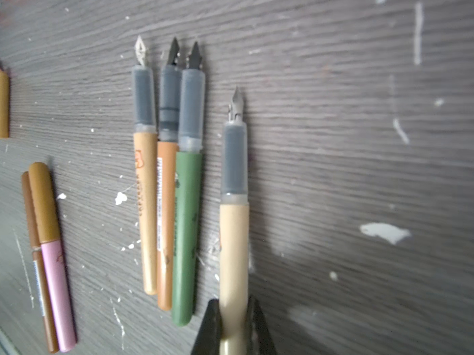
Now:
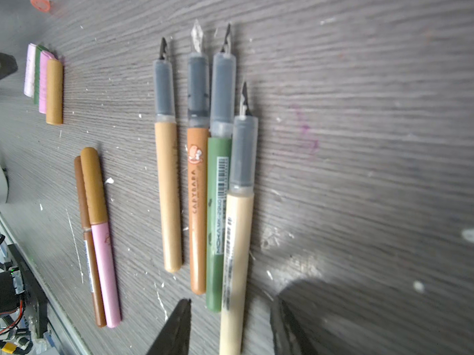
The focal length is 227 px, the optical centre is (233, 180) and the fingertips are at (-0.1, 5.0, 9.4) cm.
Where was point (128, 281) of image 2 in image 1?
[83, 300]
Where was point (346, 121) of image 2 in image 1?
[273, 137]
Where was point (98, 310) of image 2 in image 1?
[50, 335]
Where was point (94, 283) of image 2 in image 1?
[44, 306]
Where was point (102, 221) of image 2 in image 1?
[53, 239]
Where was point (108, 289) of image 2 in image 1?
[61, 311]
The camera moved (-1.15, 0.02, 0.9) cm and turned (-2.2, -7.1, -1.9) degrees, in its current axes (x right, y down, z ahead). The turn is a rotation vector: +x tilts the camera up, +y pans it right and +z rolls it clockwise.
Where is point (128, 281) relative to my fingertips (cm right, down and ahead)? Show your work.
Same point in image 1: (83, 300)
Lens distortion: small
Corrected for the turn = (83, 300) rotated by (2.2, 7.1, 1.9) degrees = (119, 277)
Disparity in x = 119 - 128 = -9 px, too small to triangulate
Depth ≈ 17.5 cm
Right of the camera ≈ -8.0 cm
Down from the camera ≈ 7.3 cm
From the fingertips = (right, down, depth) - fingertips = (-8.0, 7.3, 17.5) - (-0.1, 5.0, 9.4) = (-7.9, 2.3, 8.1) cm
Between the fingers? no
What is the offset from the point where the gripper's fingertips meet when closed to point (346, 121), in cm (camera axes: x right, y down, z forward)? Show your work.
Same point in image 1: (273, 137)
Lens distortion: small
Corrected for the turn = (273, 137) rotated by (2.2, 7.1, 1.9) degrees = (305, 128)
Disparity in x = 305 - 346 = -41 px
Pixels from centre = 305 - 233 = 72 px
Depth = (focal length * move right - pixels from centre * move ahead) / disparity = (227 * (-1.15) - 72 * 0.9) / (-41) = (-261.05 - 64.8) / (-41) = -325.85 / (-41) = 7.9 cm
Right of the camera ≈ 4.0 cm
Down from the camera ≈ -1.9 cm
From the fingertips = (right, down, depth) - fingertips = (4.0, -1.9, 7.9) - (-0.1, 5.0, 9.4) = (4.1, -6.9, -1.5) cm
Between the fingers? no
